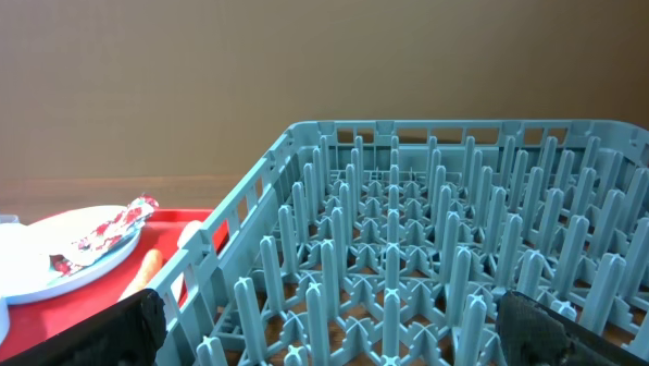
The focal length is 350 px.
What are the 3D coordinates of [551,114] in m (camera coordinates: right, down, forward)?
(0.366, -0.109, 0.555)

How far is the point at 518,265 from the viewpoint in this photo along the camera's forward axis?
359 millimetres

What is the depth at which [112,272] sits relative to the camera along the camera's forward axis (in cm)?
41.0

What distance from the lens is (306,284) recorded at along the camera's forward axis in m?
0.358

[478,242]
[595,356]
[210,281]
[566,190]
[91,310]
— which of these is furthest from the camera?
[566,190]

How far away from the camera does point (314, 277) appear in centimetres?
36.7

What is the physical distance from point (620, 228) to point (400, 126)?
305mm

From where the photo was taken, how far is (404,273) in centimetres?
36.5

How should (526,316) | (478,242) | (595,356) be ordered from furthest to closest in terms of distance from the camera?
(478,242)
(526,316)
(595,356)

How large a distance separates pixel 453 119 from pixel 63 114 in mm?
677

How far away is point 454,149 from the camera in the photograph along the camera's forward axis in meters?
0.544

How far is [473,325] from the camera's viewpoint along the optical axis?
230 millimetres

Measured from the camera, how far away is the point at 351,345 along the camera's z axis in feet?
0.940

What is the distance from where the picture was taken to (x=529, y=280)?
0.316 meters

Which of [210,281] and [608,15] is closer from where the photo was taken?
[210,281]

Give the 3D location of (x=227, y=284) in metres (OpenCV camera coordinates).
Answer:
(-0.090, 0.095, 0.332)

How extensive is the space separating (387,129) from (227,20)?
0.968ft

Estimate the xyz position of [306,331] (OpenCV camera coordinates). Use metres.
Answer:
(-0.016, 0.129, 0.309)

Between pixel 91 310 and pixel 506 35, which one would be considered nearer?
pixel 91 310

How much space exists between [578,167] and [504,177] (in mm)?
110

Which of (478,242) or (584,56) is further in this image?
(584,56)

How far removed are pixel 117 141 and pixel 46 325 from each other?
14.83 inches

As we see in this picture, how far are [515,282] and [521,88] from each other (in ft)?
1.119
